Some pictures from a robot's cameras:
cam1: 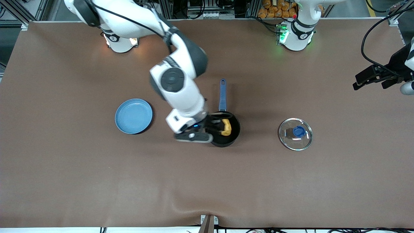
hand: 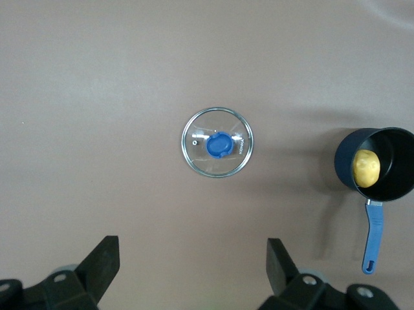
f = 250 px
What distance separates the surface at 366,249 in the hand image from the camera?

574 mm

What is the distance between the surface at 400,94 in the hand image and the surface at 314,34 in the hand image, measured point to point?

263 mm

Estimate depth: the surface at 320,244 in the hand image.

667 mm

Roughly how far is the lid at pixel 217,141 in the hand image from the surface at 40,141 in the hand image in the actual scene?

424 mm

